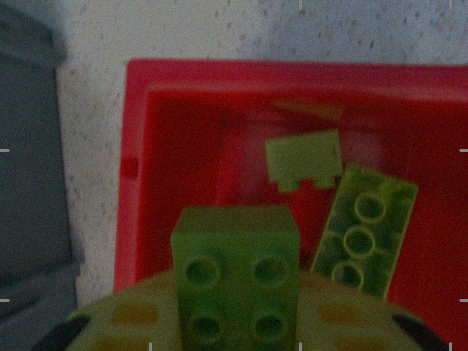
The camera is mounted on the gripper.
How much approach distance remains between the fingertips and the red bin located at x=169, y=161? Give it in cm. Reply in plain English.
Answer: Roughly 2.9 cm ahead of the tips.
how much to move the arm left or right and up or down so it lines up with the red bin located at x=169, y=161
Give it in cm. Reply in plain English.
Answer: Move 2.6 cm left and 3.1 cm up to align with the red bin located at x=169, y=161.
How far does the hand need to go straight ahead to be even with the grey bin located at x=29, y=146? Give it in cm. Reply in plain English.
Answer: The grey bin located at x=29, y=146 is 9.0 cm ahead.
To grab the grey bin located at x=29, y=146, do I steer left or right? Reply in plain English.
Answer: Going by the photo, left.
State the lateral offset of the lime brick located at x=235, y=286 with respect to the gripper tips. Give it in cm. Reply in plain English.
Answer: Roughly 0.1 cm left for the lime brick located at x=235, y=286.
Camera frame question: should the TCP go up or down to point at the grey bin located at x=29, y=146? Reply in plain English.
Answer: Up from the camera's view.
